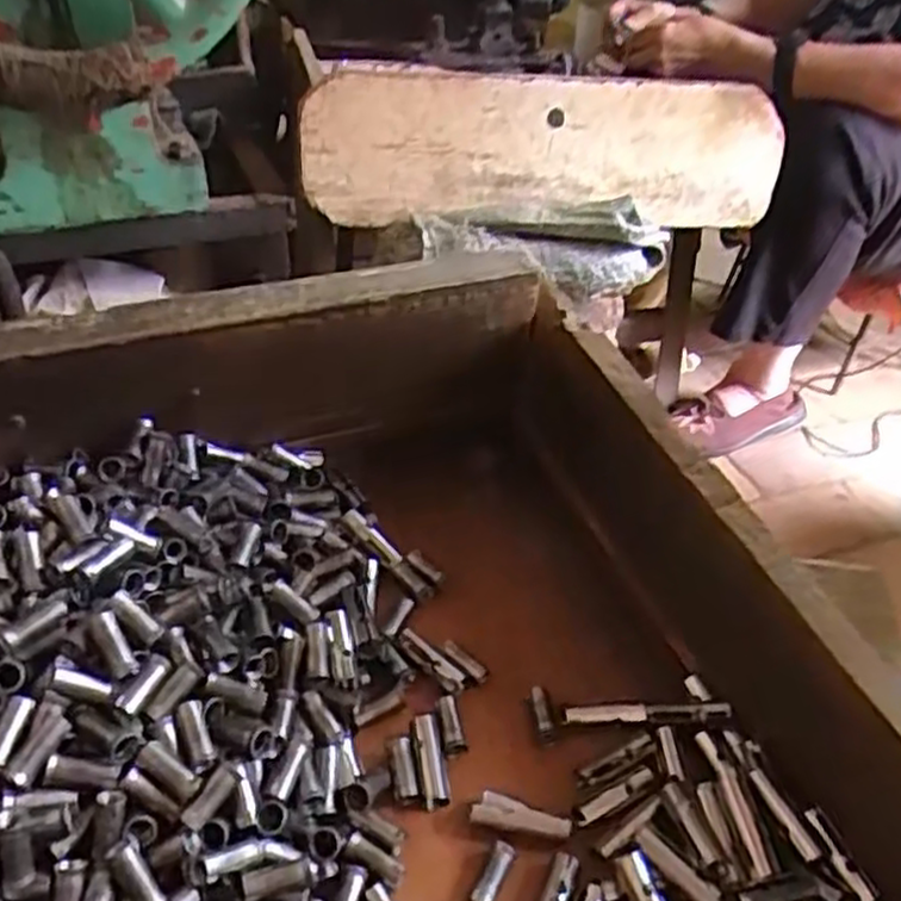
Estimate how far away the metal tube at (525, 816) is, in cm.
35.3
